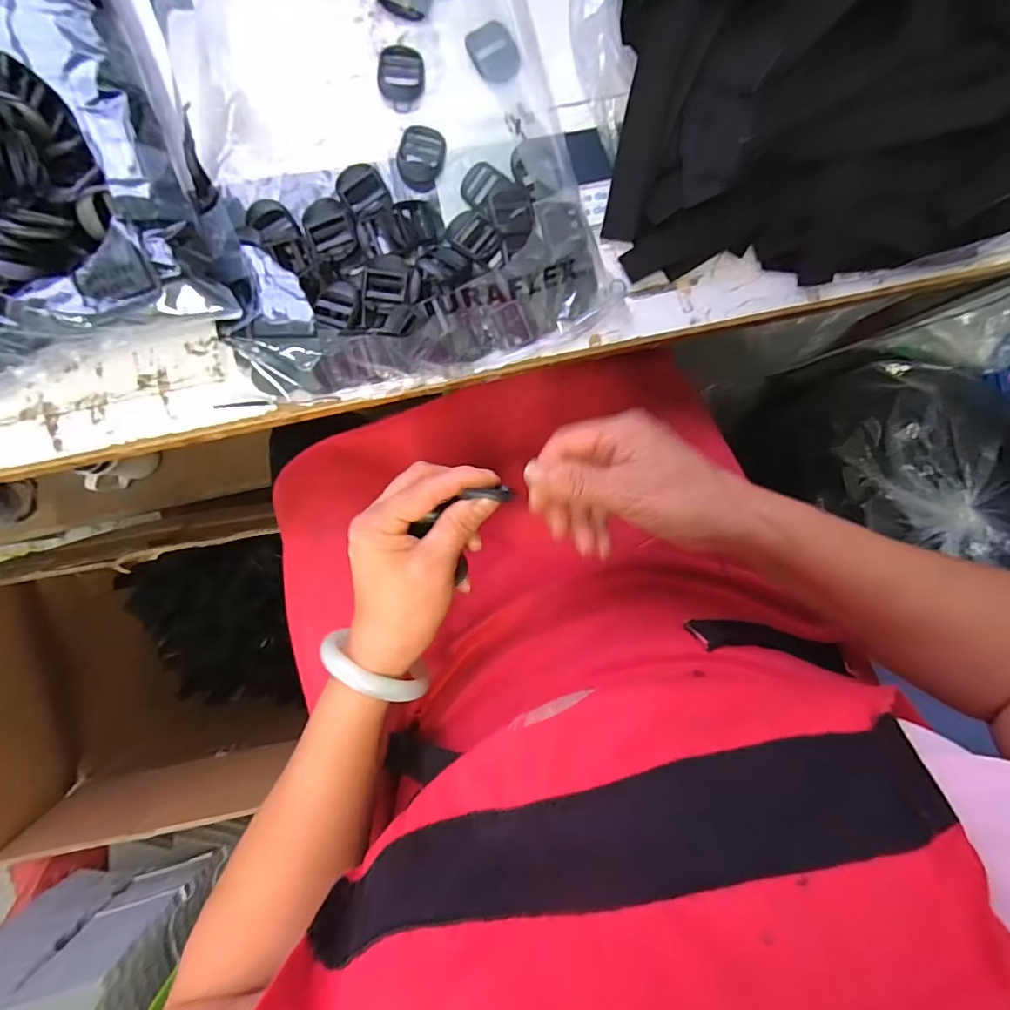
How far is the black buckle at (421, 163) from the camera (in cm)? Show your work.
Opposite edges: (421, 126), (421, 192)
True span ≈ 4.7 cm
Span in the image = 192 - 126 = 66 px
Focal length ≈ 500 px
Distance from the camera = focal length * true span / span in the image = 500 * 4.7 / 66 = 35.6 cm
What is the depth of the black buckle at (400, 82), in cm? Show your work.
Opposite edges: (400, 44), (400, 111)
True span ≈ 4.7 cm
Span in the image = 111 - 44 = 67 px
Distance from the camera = focal length * true span / span in the image = 500 * 4.7 / 67 = 35.1 cm
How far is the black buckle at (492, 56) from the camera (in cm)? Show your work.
Opposite edges: (479, 27), (509, 81)
True span ≈ 4.4 cm
Span in the image = sqrt((509 - 479)^2 + (81 - 27)^2) = 62 px
Distance from the camera = focal length * true span / span in the image = 500 * 4.4 / 62 = 35.5 cm
